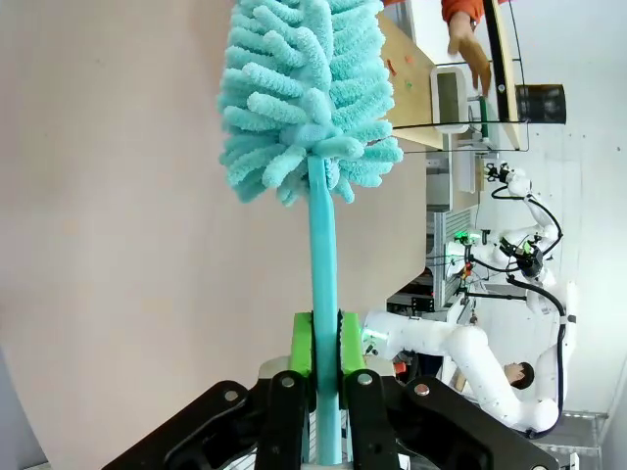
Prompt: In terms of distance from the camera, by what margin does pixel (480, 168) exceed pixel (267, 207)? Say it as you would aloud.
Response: one hundred ninety-three centimetres

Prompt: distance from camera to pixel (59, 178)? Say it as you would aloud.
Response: twenty-eight centimetres

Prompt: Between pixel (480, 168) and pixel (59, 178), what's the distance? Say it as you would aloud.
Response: two hundred seventy centimetres

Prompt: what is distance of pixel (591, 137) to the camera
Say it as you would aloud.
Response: two hundred seventy-five centimetres

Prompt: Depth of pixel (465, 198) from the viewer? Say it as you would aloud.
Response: two hundred thirty centimetres

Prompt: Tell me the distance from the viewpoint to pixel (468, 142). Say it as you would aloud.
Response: two hundred twenty-four centimetres

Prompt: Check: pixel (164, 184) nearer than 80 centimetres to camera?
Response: yes

